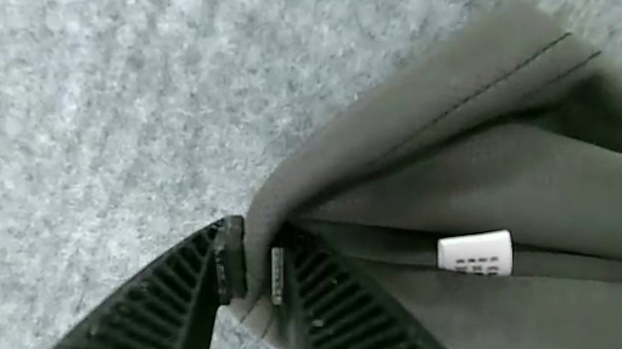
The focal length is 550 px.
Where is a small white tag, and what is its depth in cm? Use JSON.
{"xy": [474, 252], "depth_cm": 13.5}
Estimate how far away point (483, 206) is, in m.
0.13
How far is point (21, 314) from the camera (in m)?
0.15
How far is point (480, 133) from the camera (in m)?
0.13
